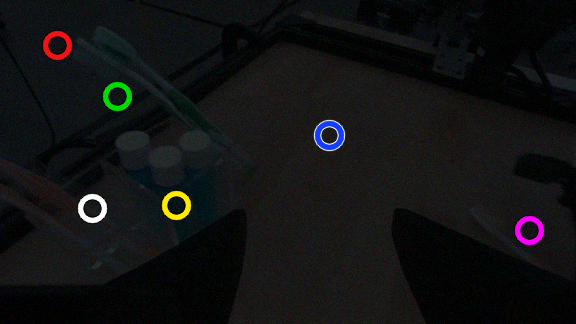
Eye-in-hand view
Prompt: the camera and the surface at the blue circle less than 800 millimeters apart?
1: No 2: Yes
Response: 2

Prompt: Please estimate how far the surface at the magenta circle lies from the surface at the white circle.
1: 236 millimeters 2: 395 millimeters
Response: 2

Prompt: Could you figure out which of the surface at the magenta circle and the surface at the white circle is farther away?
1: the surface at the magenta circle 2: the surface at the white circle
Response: 1

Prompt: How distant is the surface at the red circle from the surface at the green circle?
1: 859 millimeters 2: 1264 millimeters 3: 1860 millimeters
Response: 1

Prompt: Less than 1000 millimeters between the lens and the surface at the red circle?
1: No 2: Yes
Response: 1

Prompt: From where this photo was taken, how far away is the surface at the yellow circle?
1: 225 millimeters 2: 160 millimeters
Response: 1

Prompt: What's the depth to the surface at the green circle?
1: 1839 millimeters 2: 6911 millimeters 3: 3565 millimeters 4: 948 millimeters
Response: 1

